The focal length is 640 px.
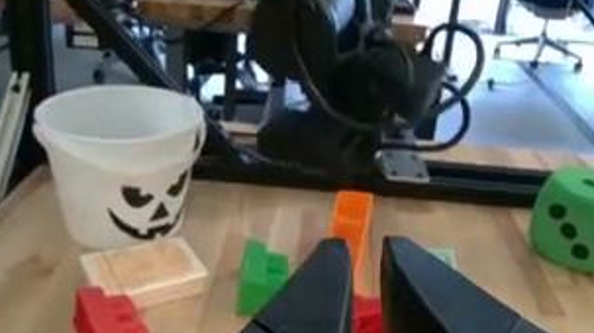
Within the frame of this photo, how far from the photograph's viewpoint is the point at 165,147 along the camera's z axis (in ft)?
1.811

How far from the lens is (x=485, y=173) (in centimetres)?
77.2

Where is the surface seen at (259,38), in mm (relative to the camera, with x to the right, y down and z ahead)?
(-25, -86, 428)

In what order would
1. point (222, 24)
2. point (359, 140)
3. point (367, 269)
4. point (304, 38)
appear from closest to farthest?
point (304, 38) < point (359, 140) < point (367, 269) < point (222, 24)

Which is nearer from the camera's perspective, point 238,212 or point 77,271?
point 77,271

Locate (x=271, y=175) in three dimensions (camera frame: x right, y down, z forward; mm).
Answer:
(-29, 10, 734)

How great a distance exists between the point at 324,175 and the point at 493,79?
391.0 centimetres

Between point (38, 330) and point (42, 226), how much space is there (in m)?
0.159

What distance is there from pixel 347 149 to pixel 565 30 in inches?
195.15

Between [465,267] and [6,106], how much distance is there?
500mm

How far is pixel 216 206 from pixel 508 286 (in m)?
0.304

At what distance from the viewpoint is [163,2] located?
1.774 metres

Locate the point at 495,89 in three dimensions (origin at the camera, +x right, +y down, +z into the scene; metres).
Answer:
(1.301, -0.509, 4.151)

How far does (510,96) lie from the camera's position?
13.240 ft

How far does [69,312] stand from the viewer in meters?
0.502

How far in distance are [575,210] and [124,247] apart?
42.1 cm

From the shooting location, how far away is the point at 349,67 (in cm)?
49.0

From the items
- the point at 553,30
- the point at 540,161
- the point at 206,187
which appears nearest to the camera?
the point at 206,187

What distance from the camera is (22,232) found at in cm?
60.5

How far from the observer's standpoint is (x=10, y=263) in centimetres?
55.8

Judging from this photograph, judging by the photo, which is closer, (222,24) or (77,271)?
(77,271)

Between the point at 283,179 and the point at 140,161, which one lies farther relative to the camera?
the point at 283,179

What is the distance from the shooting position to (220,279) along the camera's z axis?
55.9 cm
